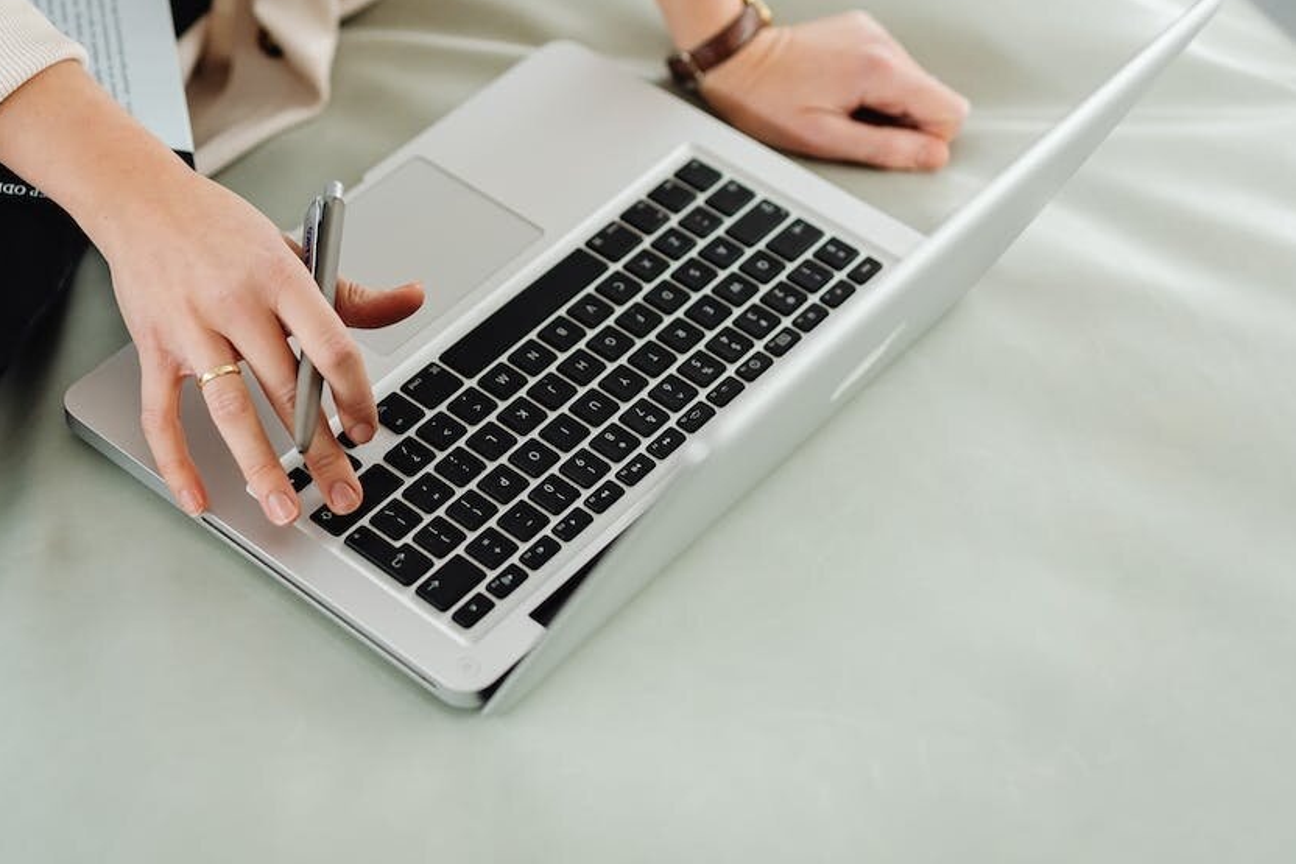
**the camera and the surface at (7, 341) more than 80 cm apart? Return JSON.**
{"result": true}

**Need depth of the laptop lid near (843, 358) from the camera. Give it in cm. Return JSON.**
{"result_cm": 105.4}

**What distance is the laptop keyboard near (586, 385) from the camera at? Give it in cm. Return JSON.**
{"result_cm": 115.9}

